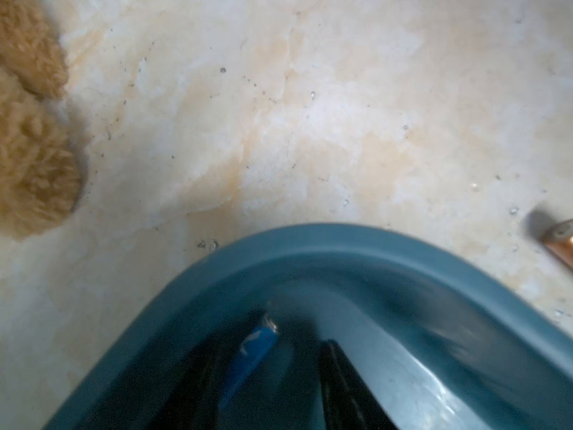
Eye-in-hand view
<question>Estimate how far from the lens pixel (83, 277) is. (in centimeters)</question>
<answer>approximately 11.9 cm</answer>
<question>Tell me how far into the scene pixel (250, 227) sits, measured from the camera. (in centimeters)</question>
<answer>approximately 11.7 cm</answer>
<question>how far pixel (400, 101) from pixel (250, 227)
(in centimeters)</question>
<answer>approximately 9.4 cm</answer>
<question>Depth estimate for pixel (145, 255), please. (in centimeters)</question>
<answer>approximately 11.9 cm</answer>
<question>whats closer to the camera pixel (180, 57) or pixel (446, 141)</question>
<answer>pixel (446, 141)</answer>
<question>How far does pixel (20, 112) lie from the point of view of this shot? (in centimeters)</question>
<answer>approximately 10.2 cm</answer>
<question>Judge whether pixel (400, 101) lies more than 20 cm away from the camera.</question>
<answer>nope</answer>
